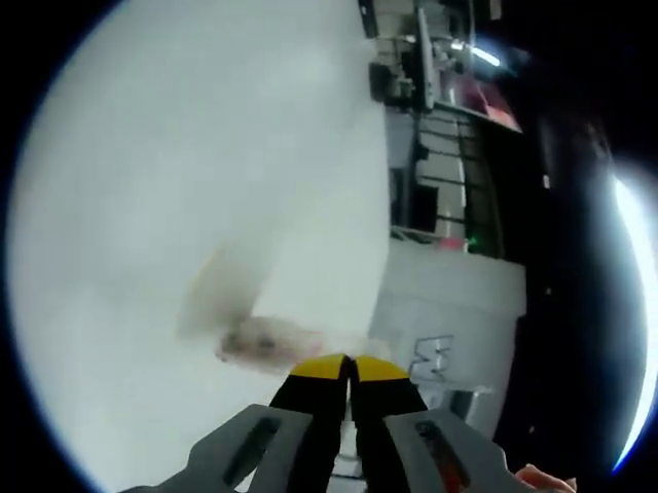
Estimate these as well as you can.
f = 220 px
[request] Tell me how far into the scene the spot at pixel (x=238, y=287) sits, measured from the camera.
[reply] Approximately 15.9 centimetres.
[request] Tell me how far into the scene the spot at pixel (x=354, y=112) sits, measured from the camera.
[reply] Approximately 31.3 centimetres.
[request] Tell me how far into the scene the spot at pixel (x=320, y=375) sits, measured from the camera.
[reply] Approximately 8.3 centimetres.
